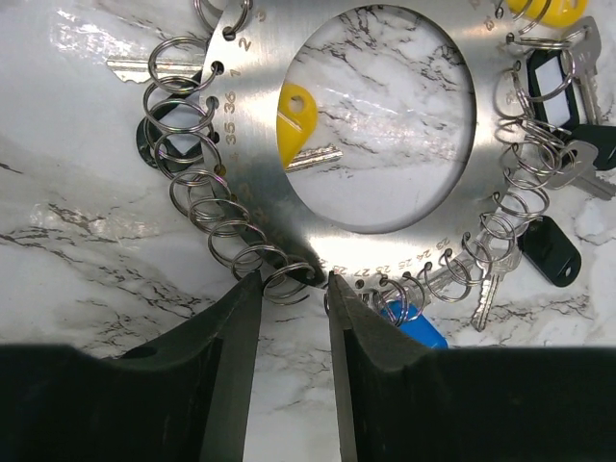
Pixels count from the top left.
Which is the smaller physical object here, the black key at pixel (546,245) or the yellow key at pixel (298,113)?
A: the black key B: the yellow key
B
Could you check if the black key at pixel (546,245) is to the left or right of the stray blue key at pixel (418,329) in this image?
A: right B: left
A
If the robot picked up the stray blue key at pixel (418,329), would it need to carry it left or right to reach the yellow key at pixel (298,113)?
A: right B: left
B
